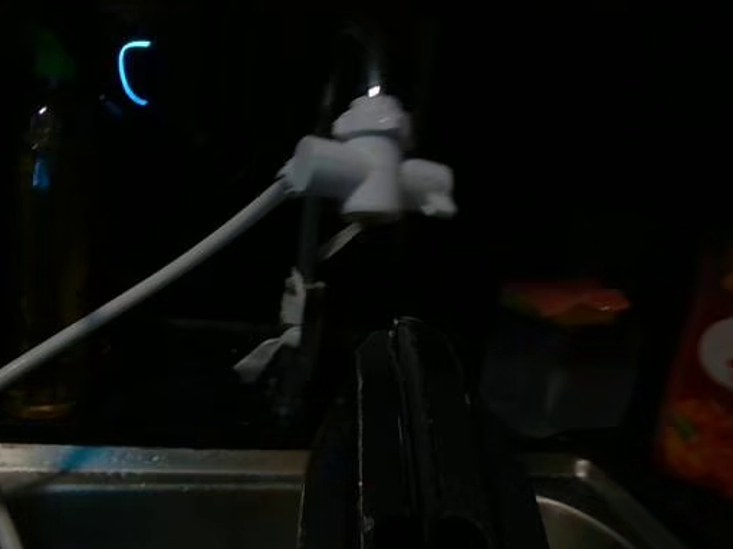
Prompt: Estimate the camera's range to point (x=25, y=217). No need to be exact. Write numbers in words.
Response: three hundred seventy-three millimetres

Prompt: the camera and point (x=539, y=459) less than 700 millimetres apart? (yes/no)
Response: yes

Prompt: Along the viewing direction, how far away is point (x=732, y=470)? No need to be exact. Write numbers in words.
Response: four hundred forty-seven millimetres

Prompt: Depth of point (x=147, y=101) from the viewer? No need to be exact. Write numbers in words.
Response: four hundred fifty-four millimetres

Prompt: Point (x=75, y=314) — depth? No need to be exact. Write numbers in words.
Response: four hundred six millimetres

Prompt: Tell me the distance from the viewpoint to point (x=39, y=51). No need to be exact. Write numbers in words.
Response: three hundred eighty-four millimetres

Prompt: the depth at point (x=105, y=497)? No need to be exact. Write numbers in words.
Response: three hundred ninety-seven millimetres

